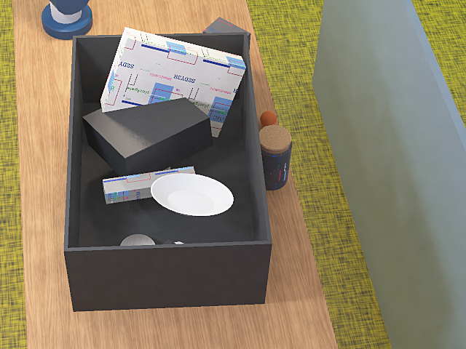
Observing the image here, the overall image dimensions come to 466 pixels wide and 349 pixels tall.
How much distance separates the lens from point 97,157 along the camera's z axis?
2.314 metres

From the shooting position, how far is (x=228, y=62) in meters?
2.205

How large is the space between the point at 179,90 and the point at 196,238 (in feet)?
1.100

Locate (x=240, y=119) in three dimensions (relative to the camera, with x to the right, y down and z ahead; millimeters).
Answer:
(19, -134, 2409)

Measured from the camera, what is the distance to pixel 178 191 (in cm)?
207.6

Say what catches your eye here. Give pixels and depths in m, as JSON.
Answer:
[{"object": "ball", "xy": [268, 118], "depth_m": 2.371}]

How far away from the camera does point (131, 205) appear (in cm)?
222.9

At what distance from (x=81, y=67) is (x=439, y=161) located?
2.815 feet

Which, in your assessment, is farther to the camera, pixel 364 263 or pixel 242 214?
pixel 364 263

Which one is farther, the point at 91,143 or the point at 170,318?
the point at 91,143

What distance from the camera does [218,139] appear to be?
7.761 ft

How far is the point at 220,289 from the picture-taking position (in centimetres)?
202.7

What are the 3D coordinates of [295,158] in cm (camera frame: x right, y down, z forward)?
(20.0, -5.0, 317.2)

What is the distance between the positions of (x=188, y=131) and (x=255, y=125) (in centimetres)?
15.1

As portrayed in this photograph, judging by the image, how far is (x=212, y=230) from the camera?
7.201 feet

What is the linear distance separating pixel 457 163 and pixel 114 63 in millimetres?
778

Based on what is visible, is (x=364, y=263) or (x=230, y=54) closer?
(x=230, y=54)

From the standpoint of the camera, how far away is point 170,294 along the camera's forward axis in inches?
79.74
